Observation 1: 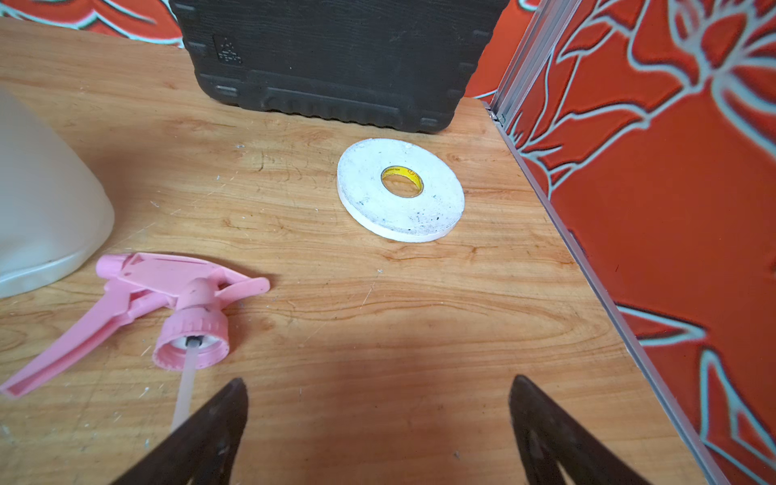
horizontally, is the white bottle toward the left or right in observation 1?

Left.

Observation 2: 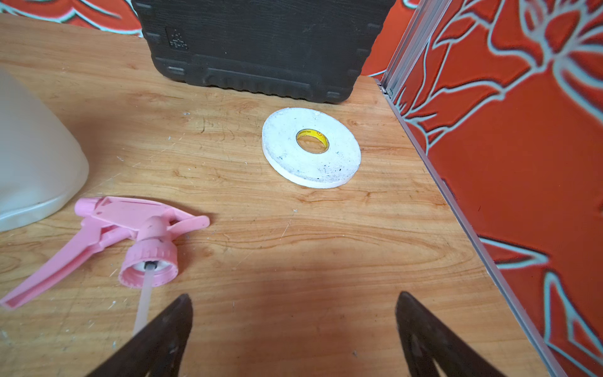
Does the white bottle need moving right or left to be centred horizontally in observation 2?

Right.

